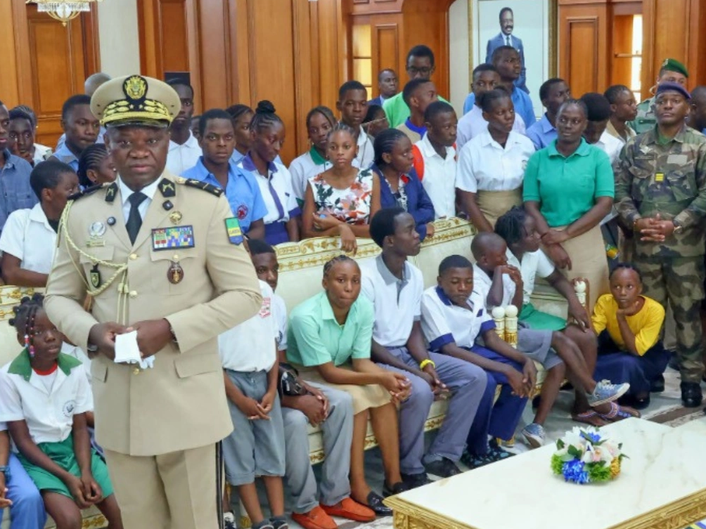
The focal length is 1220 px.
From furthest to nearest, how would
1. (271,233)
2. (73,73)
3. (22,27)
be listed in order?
(73,73) > (22,27) > (271,233)

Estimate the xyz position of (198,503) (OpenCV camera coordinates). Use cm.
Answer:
(-45, 69, 350)

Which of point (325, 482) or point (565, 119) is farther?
point (565, 119)

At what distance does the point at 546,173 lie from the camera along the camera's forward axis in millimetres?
6284

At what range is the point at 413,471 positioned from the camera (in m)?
5.23

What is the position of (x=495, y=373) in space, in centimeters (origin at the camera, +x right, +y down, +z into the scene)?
(64, 49, 548)

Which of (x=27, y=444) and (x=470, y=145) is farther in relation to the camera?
(x=470, y=145)

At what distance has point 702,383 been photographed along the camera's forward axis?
664 centimetres

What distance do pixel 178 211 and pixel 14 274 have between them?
1691mm

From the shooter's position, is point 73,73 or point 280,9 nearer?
point 280,9

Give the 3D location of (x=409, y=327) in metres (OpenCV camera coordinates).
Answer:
(0.25, 0.28, 5.40)

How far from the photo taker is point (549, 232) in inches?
242

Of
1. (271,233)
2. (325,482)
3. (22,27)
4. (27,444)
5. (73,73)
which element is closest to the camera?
(27,444)

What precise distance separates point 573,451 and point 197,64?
3.75m

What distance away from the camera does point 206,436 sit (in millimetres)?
3441

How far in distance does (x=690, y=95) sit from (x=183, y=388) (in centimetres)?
531

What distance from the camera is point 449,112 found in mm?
6443

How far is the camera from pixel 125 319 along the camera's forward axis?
11.3 ft

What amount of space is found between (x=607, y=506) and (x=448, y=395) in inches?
61.4

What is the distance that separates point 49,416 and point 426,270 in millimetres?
2212

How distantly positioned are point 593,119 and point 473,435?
2275 millimetres

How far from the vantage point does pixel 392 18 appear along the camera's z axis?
11470mm

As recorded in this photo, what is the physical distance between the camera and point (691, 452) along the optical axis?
4.33 meters
